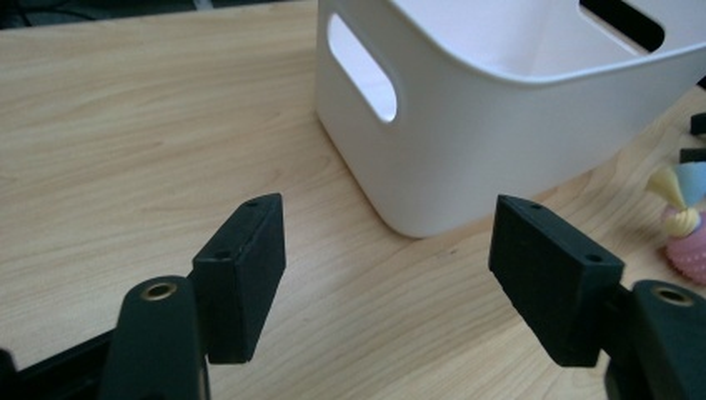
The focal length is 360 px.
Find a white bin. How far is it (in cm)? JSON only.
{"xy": [483, 95], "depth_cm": 15.1}
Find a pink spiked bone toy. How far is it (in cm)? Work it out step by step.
Location: (678, 182)
Edge pixels: (676, 165), (676, 269)
Apparent span = 269 - 165 = 104 px
Physical span ~ 8.0 cm
Depth = focal length * physical span / apparent span = 360 * 8.0 / 104 = 27.7 cm
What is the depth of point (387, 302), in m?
0.237
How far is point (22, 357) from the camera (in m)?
0.186
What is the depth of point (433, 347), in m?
0.226
